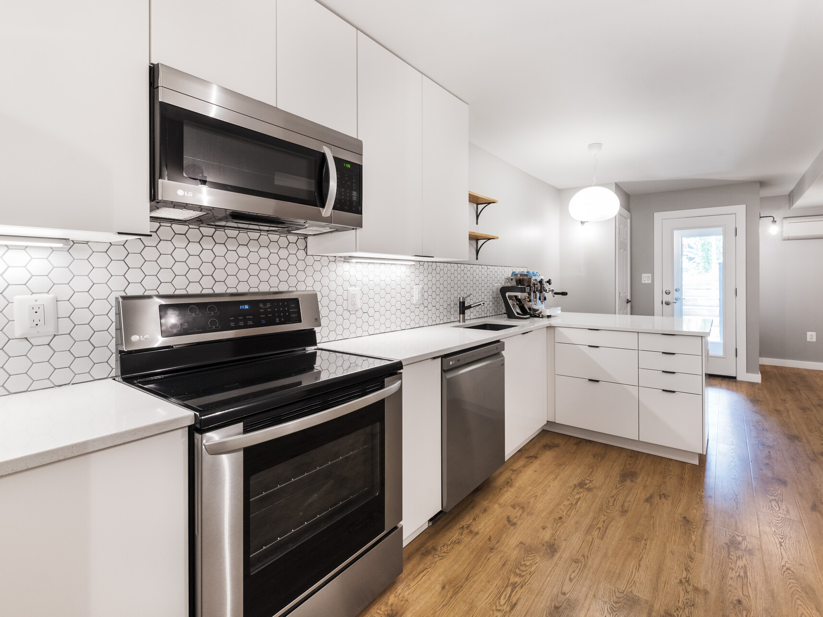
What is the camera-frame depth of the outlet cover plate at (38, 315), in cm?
120.8
